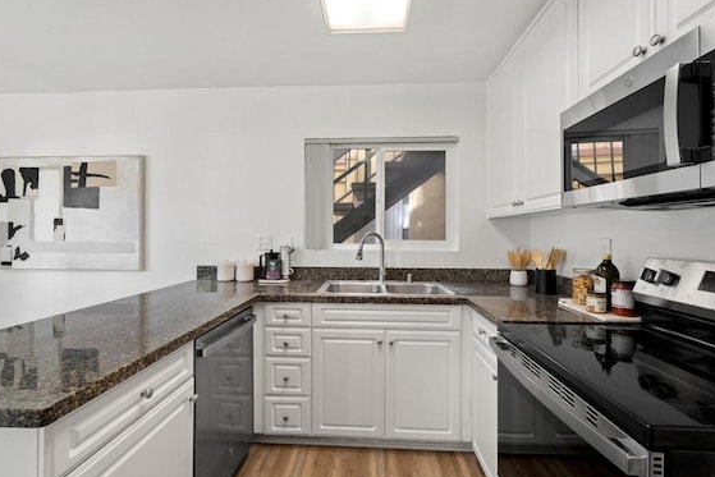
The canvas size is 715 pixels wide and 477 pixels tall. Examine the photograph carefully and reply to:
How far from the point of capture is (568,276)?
2201mm

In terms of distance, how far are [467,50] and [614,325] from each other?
1637mm

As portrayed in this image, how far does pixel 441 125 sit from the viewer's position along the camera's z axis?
106 inches

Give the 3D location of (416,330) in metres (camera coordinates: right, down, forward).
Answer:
(0.33, 0.51, 2.13)

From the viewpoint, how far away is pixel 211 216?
2.81m

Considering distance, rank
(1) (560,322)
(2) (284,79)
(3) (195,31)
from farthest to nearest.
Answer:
(2) (284,79) → (3) (195,31) → (1) (560,322)

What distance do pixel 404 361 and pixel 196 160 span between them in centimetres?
205

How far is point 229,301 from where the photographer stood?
1961 millimetres

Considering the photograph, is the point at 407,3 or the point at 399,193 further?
the point at 399,193

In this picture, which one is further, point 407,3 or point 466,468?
point 466,468

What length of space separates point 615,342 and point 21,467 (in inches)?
62.3

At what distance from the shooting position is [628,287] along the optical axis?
4.95 ft

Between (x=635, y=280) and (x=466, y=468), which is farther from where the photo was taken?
(x=466, y=468)

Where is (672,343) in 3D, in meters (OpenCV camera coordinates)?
(1.00, 0.33, 1.24)

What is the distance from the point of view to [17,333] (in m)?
1.28

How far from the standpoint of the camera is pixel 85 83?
2650mm

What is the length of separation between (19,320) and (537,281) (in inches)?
146

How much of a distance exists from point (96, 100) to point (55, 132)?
0.40m

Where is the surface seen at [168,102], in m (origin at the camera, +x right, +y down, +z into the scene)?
(-1.43, -1.02, 2.79)

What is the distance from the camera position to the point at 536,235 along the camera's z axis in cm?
260

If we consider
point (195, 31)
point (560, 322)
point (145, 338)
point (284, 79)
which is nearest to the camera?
point (145, 338)

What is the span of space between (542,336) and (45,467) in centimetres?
138

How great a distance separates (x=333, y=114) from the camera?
2731mm
